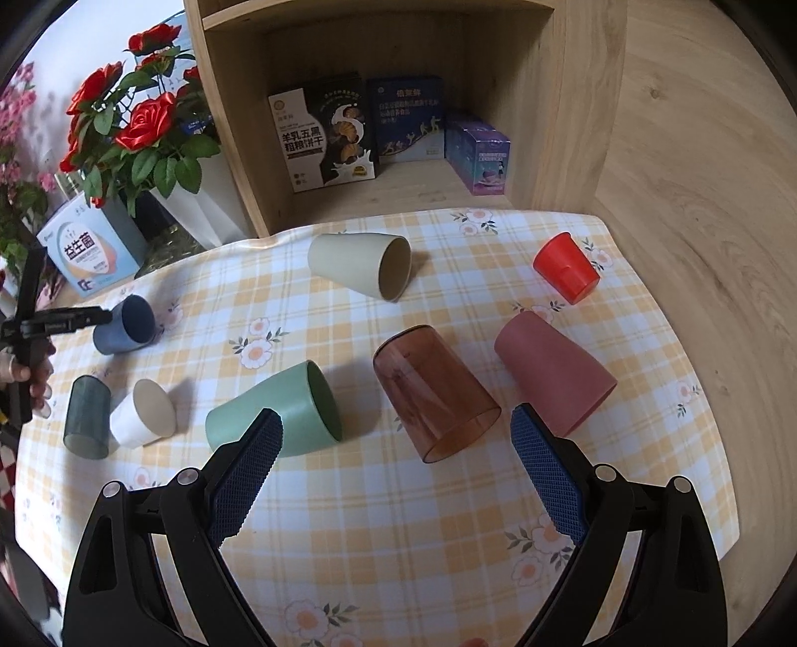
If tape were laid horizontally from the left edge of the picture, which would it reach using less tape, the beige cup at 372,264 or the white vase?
the white vase
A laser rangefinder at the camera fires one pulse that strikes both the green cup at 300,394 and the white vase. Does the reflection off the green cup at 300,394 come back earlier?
yes
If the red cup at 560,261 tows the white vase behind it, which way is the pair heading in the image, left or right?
right
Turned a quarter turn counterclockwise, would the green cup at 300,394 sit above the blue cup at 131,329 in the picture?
yes
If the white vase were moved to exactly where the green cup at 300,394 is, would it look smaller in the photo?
no
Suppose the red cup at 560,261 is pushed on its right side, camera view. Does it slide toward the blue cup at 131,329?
yes
